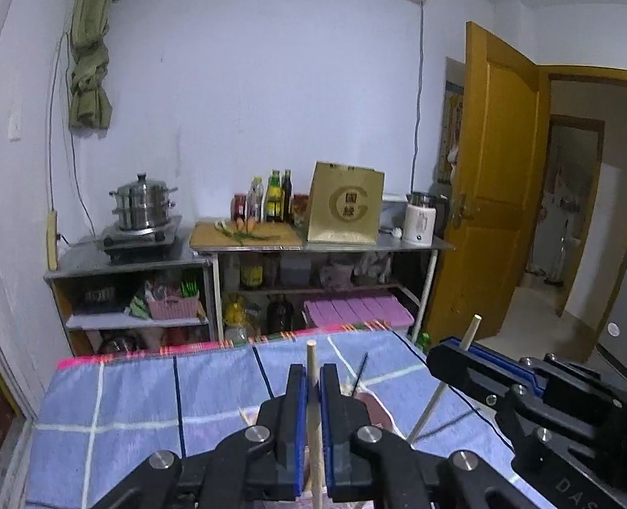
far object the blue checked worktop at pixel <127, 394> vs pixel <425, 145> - pixel <425, 145>
